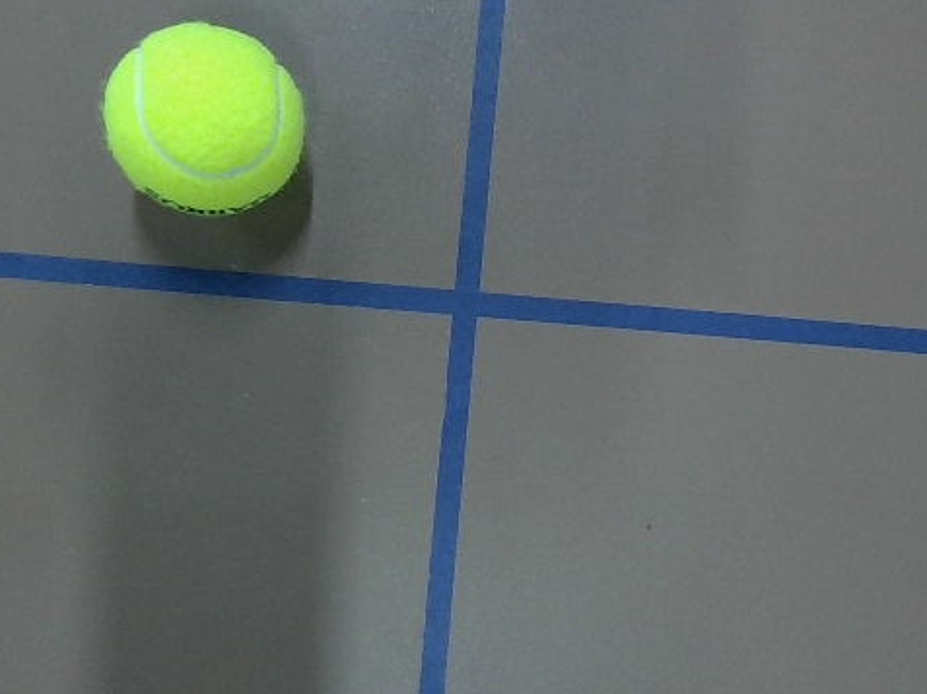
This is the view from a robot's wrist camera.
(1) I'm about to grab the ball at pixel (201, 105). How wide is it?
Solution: 6.5 cm
